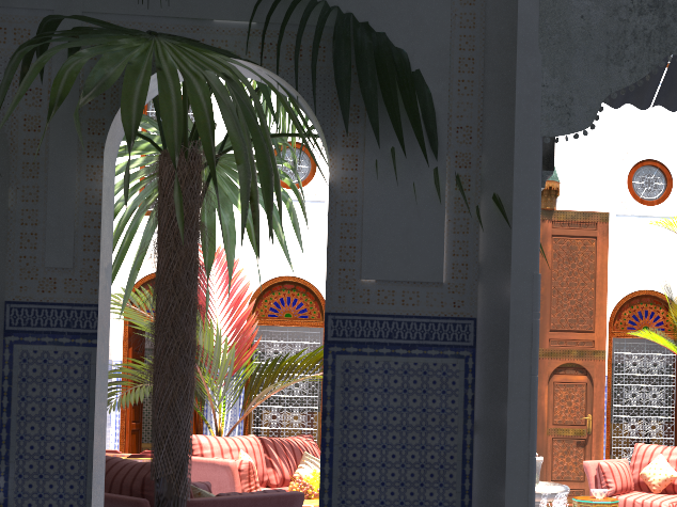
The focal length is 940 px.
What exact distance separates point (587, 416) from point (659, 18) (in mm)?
5138

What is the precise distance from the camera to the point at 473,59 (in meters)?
3.03

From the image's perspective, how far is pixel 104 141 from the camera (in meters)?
2.97

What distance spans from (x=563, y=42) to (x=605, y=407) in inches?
208

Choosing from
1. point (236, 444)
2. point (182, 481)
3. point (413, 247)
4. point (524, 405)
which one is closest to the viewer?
point (524, 405)

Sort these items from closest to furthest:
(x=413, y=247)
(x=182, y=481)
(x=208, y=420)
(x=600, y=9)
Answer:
(x=600, y=9)
(x=413, y=247)
(x=182, y=481)
(x=208, y=420)

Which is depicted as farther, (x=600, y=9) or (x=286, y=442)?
(x=286, y=442)

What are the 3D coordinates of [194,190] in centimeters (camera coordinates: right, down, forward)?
(-49, -21, 333)

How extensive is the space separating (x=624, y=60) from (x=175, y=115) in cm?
128

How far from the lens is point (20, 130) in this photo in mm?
2975

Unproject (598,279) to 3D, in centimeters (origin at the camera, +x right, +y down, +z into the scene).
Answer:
(211, 20, 753)

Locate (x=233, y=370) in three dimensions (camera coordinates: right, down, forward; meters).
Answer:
(-0.73, 0.82, 6.53)

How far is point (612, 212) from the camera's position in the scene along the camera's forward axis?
769 cm

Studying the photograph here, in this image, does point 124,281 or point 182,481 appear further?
point 124,281

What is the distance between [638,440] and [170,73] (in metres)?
8.08

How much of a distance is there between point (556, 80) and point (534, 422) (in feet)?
3.20

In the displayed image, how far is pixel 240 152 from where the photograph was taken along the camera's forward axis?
2507 millimetres

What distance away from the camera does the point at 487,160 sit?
2.99 meters

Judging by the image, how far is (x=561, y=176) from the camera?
25.4 ft

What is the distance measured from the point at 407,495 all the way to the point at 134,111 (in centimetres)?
136

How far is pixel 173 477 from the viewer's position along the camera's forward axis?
10.4 ft

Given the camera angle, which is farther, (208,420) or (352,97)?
(208,420)

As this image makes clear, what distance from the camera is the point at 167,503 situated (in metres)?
3.17
